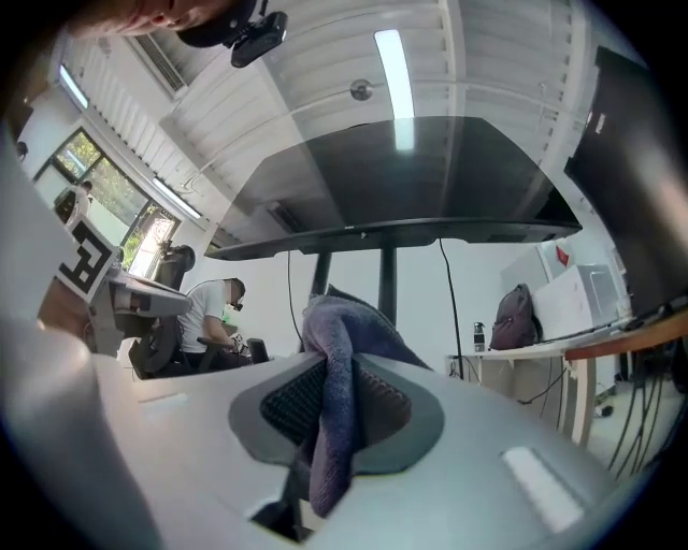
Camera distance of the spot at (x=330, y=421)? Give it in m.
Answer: 0.079 m
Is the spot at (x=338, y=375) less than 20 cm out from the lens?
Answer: yes
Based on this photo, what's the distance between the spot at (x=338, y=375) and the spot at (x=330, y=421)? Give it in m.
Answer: 0.031 m
